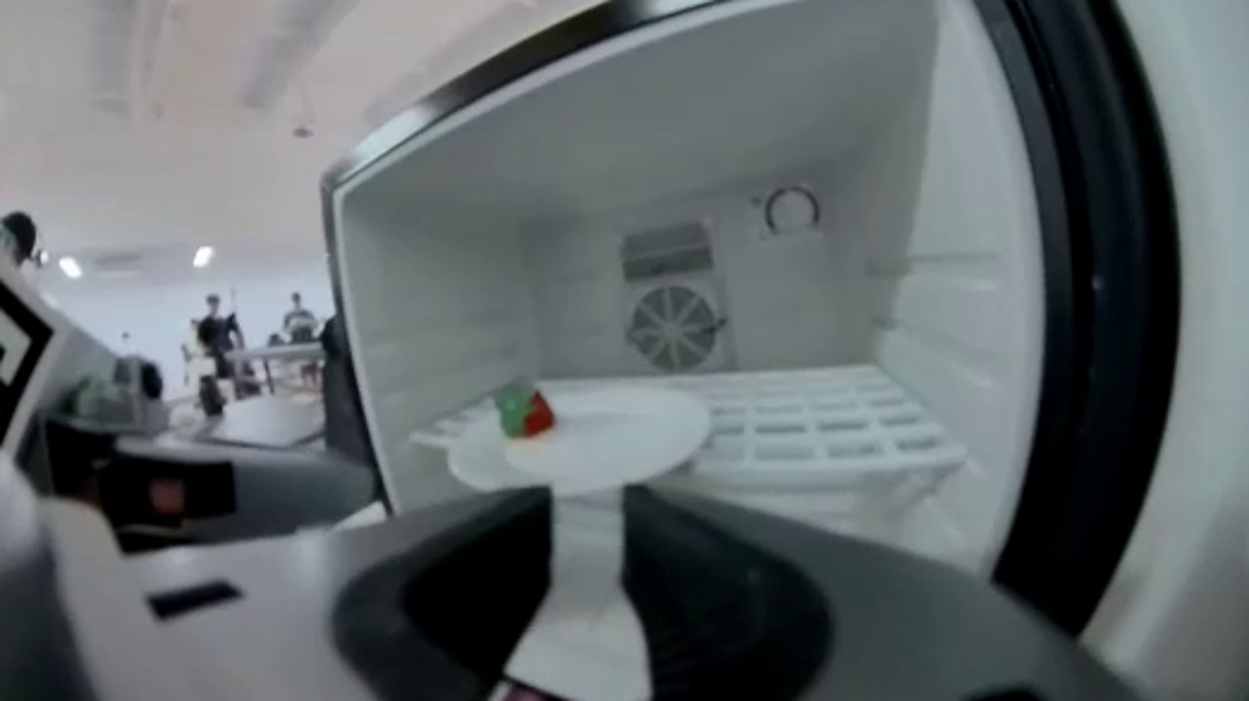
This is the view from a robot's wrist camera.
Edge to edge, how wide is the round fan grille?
~3.3in

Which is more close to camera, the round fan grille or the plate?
The plate

